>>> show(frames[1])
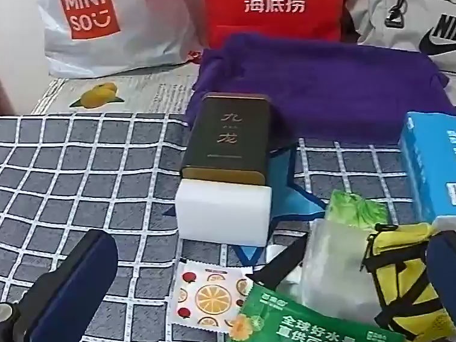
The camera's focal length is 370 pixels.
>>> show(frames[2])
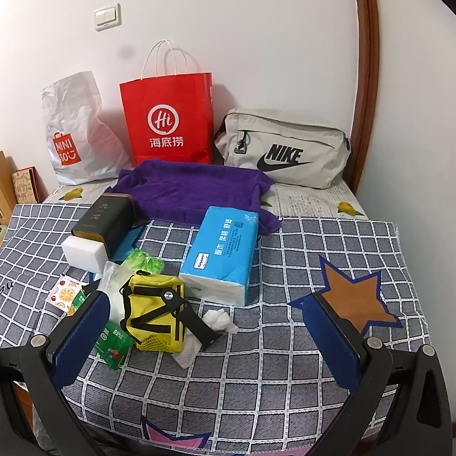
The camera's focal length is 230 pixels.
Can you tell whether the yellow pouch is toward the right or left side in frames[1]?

Right.

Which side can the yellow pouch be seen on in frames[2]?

Left.

